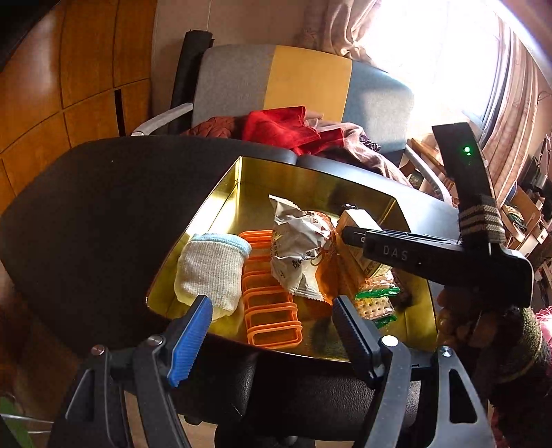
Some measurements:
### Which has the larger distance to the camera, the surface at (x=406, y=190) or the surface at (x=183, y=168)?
The surface at (x=406, y=190)

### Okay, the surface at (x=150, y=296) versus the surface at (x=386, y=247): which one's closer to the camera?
The surface at (x=386, y=247)

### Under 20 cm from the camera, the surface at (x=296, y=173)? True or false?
False

